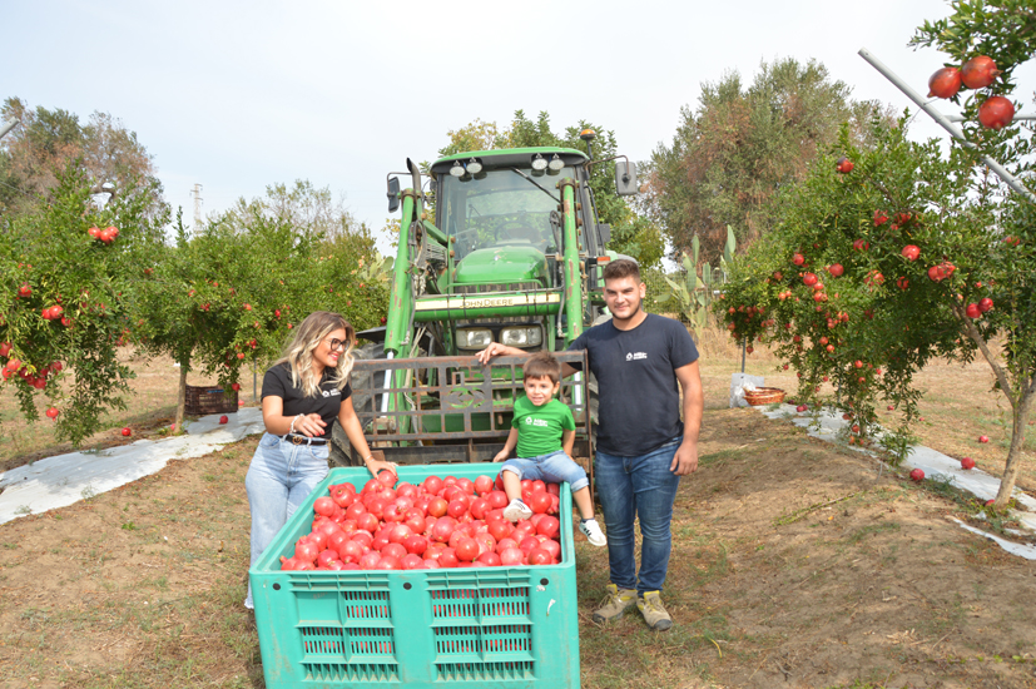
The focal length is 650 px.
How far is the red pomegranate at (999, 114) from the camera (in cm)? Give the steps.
Endpoints: (978, 112), (1015, 112)
Actual span: about 17.5 cm
Span in the image = 1015 - 978 = 37 px
Depth = focal length * actual span / span in the image = 650 * 17.5 / 37 = 307.4 cm
